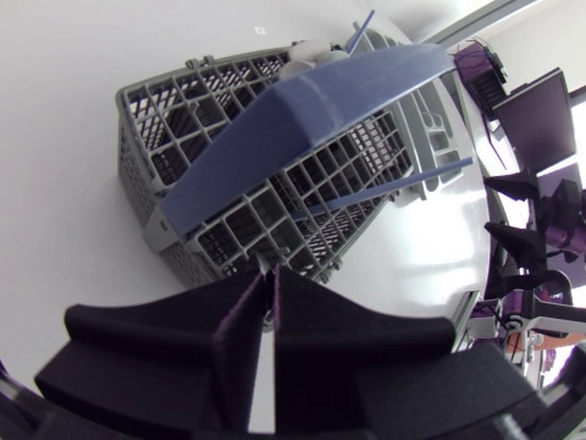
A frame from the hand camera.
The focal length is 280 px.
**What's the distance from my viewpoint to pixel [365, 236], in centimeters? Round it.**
Close to 37 centimeters.

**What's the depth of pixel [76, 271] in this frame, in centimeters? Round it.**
Its depth is about 17 centimeters.

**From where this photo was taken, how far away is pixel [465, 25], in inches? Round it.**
Looks like 25 inches.

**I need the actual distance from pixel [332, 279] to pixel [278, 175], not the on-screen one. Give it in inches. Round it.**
The distance is about 8 inches.

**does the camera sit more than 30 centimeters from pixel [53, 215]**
No

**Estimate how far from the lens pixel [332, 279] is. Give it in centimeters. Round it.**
32 centimeters, roughly.

